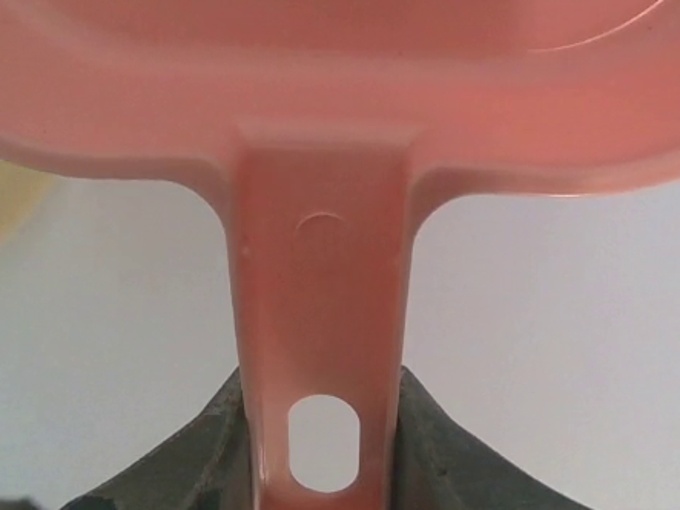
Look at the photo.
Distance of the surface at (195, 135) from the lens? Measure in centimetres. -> It's 9.7 cm away.
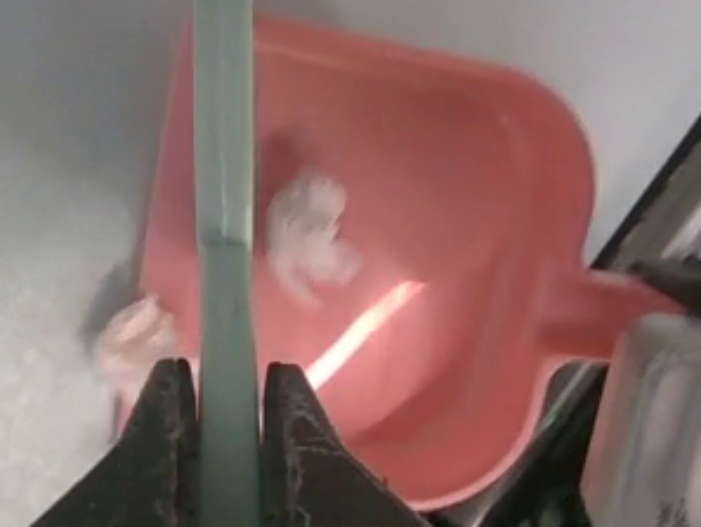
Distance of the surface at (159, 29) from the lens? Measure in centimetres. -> It's 28.6 cm away.
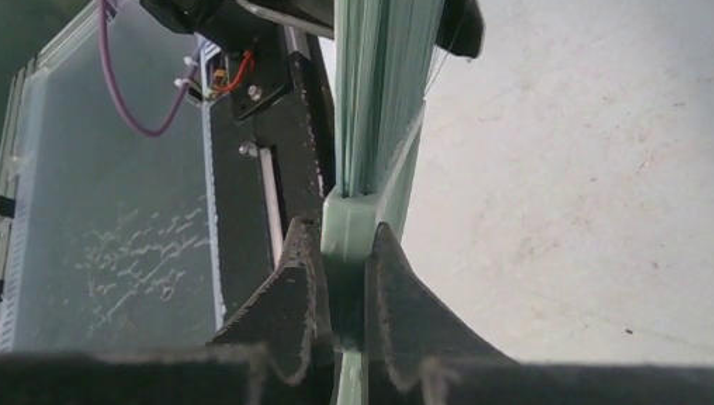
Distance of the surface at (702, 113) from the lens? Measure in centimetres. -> It's 32.9 cm away.
